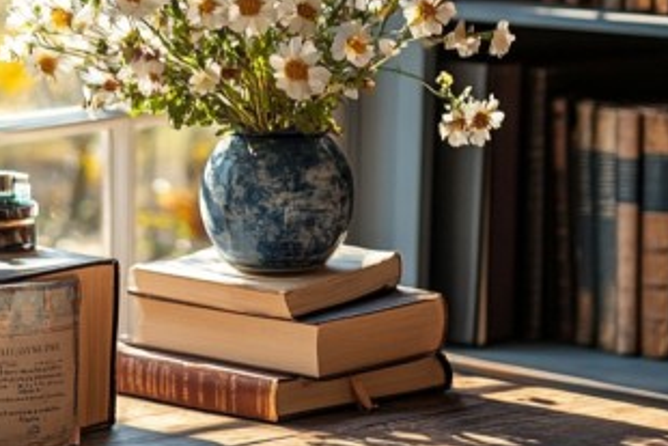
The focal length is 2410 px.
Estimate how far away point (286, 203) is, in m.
2.555
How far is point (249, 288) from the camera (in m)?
2.576
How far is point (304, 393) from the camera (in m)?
2.543
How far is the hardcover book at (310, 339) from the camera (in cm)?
255.5
